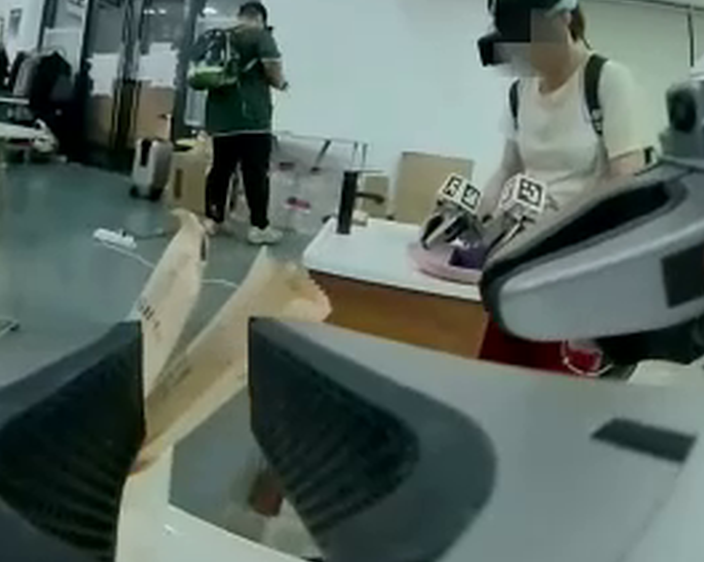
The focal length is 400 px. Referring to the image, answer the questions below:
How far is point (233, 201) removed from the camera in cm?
302.0

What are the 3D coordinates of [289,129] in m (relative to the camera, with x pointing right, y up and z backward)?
(-0.504, 1.328, -3.430)

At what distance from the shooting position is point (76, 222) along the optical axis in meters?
2.10

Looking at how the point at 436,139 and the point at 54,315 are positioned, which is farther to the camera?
the point at 436,139

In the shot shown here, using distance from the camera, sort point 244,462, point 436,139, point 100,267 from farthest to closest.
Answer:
point 436,139
point 100,267
point 244,462

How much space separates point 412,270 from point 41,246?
175.7cm

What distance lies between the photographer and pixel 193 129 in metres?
3.83

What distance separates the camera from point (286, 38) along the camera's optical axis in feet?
10.36

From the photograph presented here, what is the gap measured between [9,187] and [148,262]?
5.723ft

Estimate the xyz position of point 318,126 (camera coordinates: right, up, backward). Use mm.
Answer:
(-237, 1328, -3419)

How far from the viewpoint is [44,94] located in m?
3.20

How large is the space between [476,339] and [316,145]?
8.310 ft

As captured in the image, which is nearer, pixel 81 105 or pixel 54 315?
pixel 54 315

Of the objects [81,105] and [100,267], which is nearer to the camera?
[100,267]

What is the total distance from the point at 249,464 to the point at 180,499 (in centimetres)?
21.2

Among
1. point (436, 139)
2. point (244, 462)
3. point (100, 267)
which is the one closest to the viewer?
point (244, 462)

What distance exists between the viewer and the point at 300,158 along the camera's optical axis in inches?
124.78

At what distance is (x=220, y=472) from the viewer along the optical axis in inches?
38.25

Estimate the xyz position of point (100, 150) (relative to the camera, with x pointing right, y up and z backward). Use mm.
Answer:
(-2911, 1410, -3927)

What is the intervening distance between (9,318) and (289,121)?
9.561ft

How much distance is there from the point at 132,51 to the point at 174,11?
2.372 ft

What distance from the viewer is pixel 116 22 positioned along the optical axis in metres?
3.42

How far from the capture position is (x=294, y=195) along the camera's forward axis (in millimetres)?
3099
